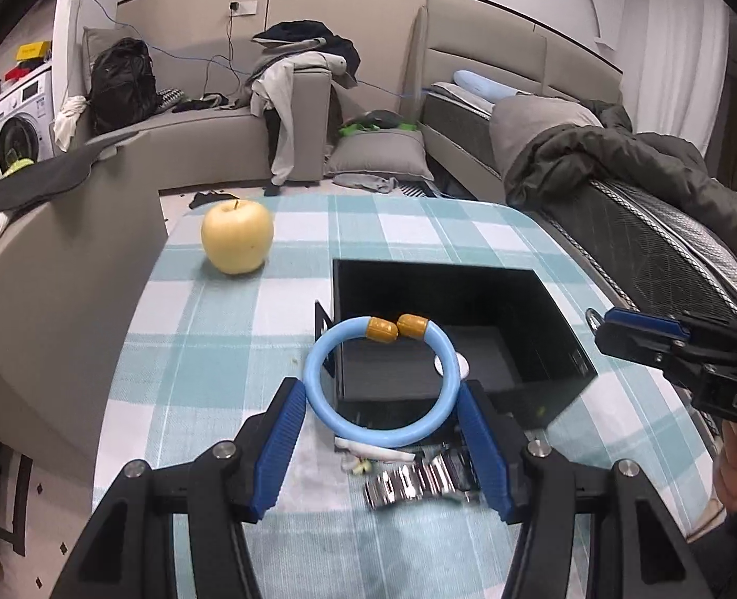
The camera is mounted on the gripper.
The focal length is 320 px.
Query: What's the range from the camera to the point at (131, 150)?
Result: I'd estimate 11.3 inches.
Query: What depth would a depth sensor at the camera report for the point at (158, 117)?
Result: Around 40.7 inches.
Query: Looking at this photo, what's the depth of the point at (119, 315)?
Result: Somewhere near 11.5 inches.
Query: Checking: how far is the point at (419, 240) from my camera right now?
Result: About 16.1 inches from the camera.
Query: which of the point at (581, 162) and the point at (372, 536) does the camera see from farther away
Result: The point at (581, 162) is the farther one.
Query: How far back from the lens is the point at (428, 437)?
Result: Maybe 7.7 inches.
